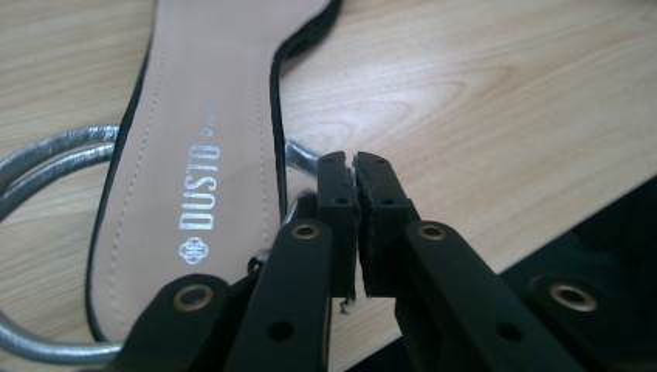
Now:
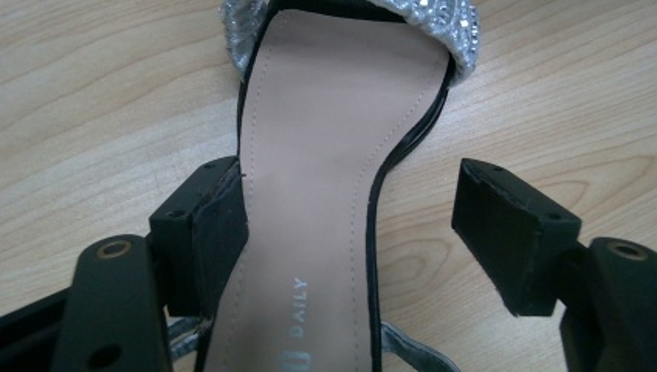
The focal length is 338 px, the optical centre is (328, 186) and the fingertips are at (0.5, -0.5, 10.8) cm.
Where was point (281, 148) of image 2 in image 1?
[193, 22]
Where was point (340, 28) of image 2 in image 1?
out of view
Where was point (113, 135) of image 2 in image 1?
[24, 20]
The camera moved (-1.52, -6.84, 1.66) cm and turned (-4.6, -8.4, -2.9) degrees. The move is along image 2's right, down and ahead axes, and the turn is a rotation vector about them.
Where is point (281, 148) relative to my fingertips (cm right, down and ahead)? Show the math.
In image 1: (193, 22)
Lens distortion: small
With the camera's turn undone = (193, 22) rotated by (4.6, 8.4, 2.9) degrees = (252, -10)
Parallax in y = -10 − 148 = -158 px
Pixels from centre = -10 − 186 = -196 px
Depth = (focal length × move down − pixels from centre × move ahead) / parallax = (338 × (-6.84) − (-196) × 1.66) / (-158) = (-2311.92 − (-325.36)) / (-158) = -1986.56 / (-158) = 12.6 cm
Right of the camera = (x − centre x) × depth / focal length = (281 − 328) × 12.6 / 338 = -1.8 cm
Down from the camera = (y − centre y) × depth / focal length = (148 − 186) × 12.6 / 338 = -1.4 cm
From the fingertips = (right, down, depth) − fingertips = (-1.8, -1.4, 12.6) − (0.5, -0.5, 10.8) = (-2.3, -0.9, 1.8) cm
If I closed now, would that point be between the fingertips? no
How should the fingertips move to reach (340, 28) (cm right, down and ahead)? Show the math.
In image 1: out of view, so can't triangulate
Depth by eye ≈ 13.9 cm
Right of the camera = (x − centre x) × depth / focal length = (340 − 328) × 13.9 / 338 = 0.5 cm
Down from the camera = (y − centre y) × depth / focal length = (28 − 186) × 13.9 / 338 = -6.5 cm
From the fingertips = (right, down, depth) − fingertips = (0.5, -6.5, 13.9) − (0.5, -0.5, 10.8) = (0.0, -6.0, 3.1) cm
If I closed now, would that point be between the fingertips? no
